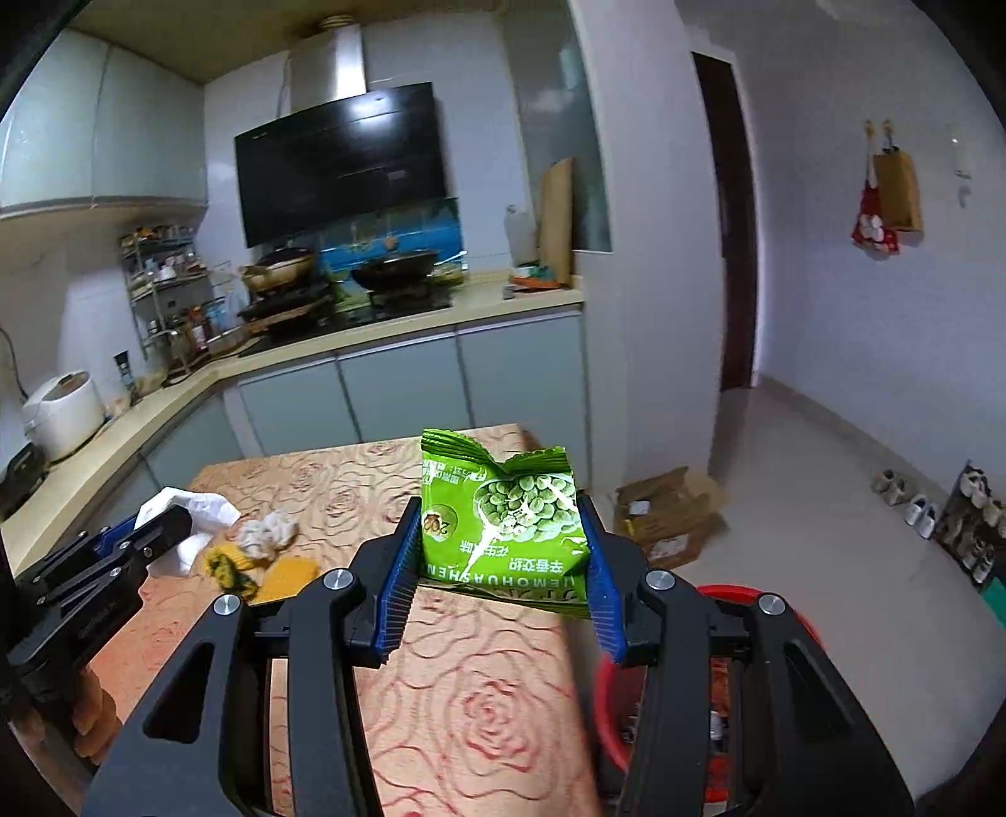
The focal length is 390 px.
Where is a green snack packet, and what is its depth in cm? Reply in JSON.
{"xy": [507, 519], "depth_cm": 10.2}
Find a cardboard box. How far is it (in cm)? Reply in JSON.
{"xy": [670, 513], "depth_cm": 99.3}
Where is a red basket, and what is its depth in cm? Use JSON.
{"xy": [607, 698], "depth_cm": 22.8}
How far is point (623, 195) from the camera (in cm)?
74.8
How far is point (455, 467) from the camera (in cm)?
11.3
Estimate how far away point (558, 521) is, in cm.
10.0
